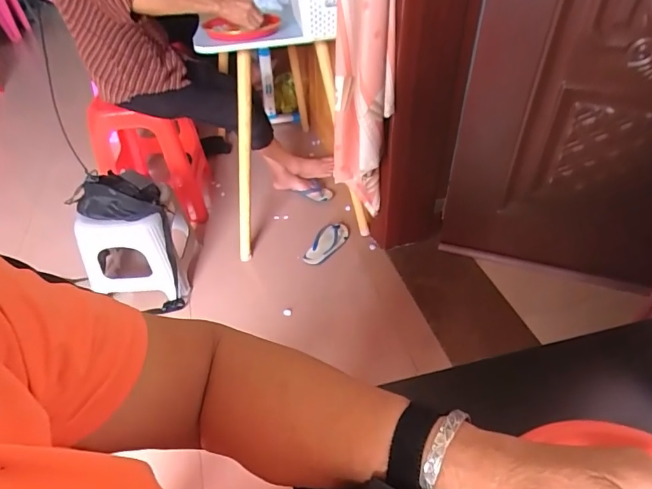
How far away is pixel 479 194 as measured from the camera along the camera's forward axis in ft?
4.909

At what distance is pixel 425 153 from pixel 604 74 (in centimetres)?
52.8

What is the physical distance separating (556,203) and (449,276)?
0.399m

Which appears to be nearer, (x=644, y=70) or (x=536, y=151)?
(x=644, y=70)

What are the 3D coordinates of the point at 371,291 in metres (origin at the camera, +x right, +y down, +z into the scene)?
(0.161, 0.166, 1.532)

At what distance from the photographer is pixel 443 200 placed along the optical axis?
156.8cm

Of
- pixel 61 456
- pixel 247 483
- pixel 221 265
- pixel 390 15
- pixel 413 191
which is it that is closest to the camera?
pixel 61 456

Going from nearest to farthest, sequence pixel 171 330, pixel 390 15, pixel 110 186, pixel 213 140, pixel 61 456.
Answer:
pixel 61 456 → pixel 171 330 → pixel 390 15 → pixel 110 186 → pixel 213 140

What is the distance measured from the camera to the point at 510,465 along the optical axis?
22.0cm

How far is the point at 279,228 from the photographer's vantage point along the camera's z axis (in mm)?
1672

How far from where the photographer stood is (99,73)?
1307 mm

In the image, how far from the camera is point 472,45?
1184mm

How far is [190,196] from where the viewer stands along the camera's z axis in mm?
1701

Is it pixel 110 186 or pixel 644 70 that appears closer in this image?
pixel 644 70

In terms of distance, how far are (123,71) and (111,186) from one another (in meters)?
0.364

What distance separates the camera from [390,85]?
1.191 m

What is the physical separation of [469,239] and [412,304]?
0.318 metres

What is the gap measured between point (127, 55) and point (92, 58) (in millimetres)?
116

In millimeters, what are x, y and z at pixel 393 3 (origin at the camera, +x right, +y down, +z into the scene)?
(158, -568, 1020)

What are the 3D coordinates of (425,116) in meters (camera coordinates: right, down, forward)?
(0.308, -0.395, 1.338)

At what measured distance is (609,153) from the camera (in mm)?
1195

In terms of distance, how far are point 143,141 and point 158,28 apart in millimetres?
592

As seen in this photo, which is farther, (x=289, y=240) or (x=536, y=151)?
(x=289, y=240)
